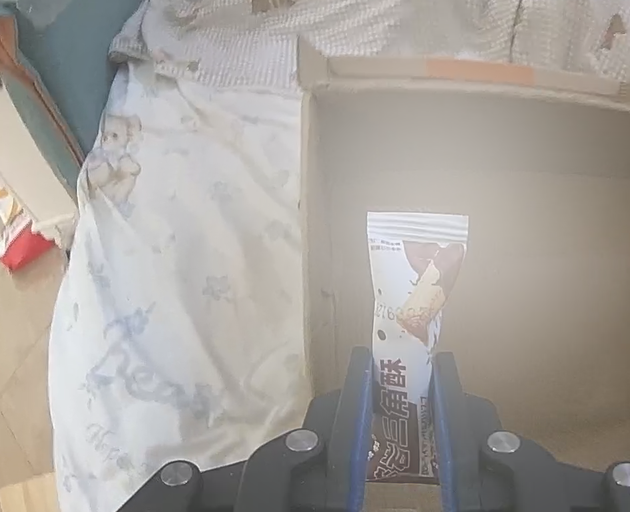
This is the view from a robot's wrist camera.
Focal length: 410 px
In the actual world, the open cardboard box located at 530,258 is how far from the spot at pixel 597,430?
~12.4 cm
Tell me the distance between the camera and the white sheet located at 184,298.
That's 30.0 cm.
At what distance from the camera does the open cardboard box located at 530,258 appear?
24.2 cm from the camera.
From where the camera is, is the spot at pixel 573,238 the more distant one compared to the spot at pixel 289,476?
Yes.
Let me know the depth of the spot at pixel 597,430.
The spot at pixel 597,430 sits about 19.6 cm away.
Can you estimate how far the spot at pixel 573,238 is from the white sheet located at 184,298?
Around 28.5 cm.
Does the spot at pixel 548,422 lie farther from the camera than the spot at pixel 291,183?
No.
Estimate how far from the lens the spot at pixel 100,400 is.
Roughly 26.4 cm from the viewpoint.
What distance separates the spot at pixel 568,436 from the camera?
Estimated at 20.0 cm.
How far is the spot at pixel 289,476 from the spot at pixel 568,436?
Somewhere around 22.0 cm.
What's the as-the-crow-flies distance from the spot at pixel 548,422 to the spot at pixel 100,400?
approx 31.6 cm
